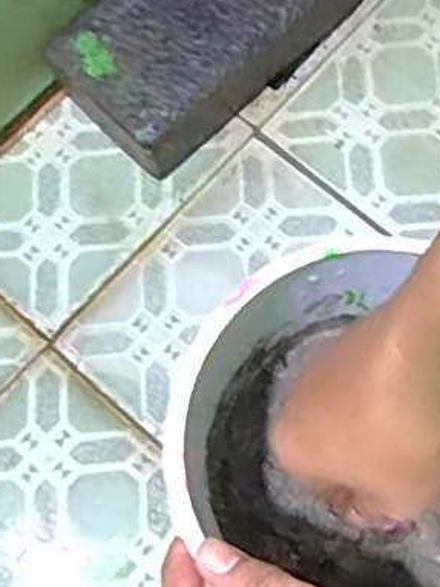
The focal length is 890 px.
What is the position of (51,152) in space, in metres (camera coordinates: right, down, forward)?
(-0.118, -0.100, 0.640)

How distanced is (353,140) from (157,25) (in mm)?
155

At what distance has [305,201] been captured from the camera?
0.610m

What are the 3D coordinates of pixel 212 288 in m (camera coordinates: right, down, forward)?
(-0.004, -0.004, 0.598)

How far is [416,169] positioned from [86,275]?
0.780 feet

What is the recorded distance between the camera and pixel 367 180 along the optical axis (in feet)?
2.000

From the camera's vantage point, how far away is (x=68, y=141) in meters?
0.639

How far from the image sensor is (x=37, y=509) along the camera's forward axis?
566mm

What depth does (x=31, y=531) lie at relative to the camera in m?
0.563

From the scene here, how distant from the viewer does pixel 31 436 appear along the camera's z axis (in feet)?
1.905

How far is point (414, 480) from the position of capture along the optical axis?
322mm

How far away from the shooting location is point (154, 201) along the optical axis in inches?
24.38

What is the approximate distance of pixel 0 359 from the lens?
1.965 ft

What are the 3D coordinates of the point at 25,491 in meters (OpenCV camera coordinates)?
(-0.119, 0.122, 0.569)
